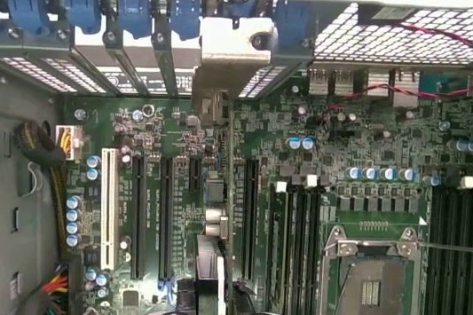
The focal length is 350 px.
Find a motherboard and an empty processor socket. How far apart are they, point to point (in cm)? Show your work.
Motherboard: at (331, 160), depth ≈ 25.9 cm
Empty processor socket: at (370, 288), depth ≈ 26.5 cm
Gap in the image plane ≈ 10.3 cm
Depth gap = 26.5 - 25.9 = 0.6 cm
Total distance = sqrt(gap in the image plane^2 + depth gap^2) = sqrt(10.3^2 + 0.6^2) = 10.3 cm
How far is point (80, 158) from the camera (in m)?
0.25
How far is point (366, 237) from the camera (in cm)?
26.3
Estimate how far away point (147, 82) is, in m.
0.21
